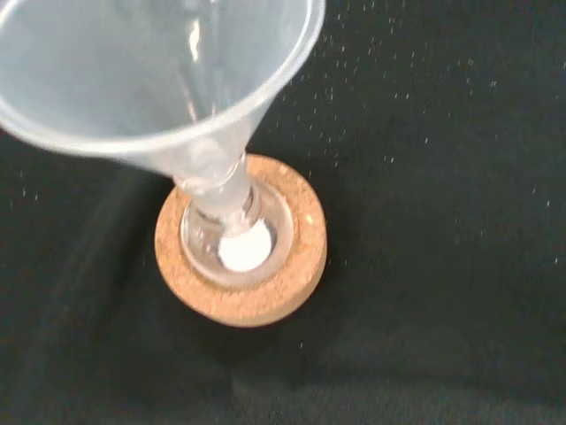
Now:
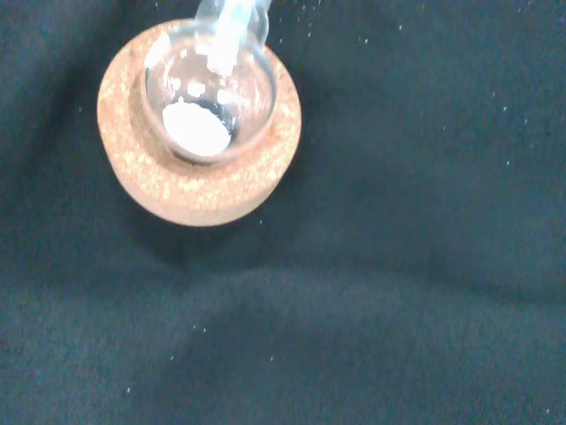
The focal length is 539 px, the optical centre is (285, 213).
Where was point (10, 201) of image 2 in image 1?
[106, 321]
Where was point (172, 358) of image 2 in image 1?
out of view
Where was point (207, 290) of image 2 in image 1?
[268, 382]
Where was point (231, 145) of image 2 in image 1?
[260, 262]
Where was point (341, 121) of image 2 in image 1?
[377, 207]
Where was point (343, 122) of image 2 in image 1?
[378, 208]
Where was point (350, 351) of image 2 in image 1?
out of view
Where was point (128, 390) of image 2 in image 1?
out of view
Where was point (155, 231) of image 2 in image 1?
[219, 332]
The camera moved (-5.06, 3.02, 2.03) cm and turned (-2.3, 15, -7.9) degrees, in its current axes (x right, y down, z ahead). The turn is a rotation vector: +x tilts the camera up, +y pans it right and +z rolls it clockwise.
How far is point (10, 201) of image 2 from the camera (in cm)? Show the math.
Same point in image 1: (106, 321)
Lens distortion: small
With the camera's turn undone = (106, 321) rotated by (2.3, -15, 7.9) degrees = (-82, 273)
Disparity in x = -82 - 10 = -92 px
Pixels from centre = -82 - 285 = -367 px
Depth = (focal length · move right - pixels from centre · move ahead) / disparity = (539 · (-5.06) - (-367) · 2.03) / (-92) = (-2727.34 - (-745.01)) / (-92) = -1982.33 / (-92) = 21.5 cm
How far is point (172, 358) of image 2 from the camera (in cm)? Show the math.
Same point in image 1: out of view, so can't triangulate
Estimated depth ≈ 21.2 cm
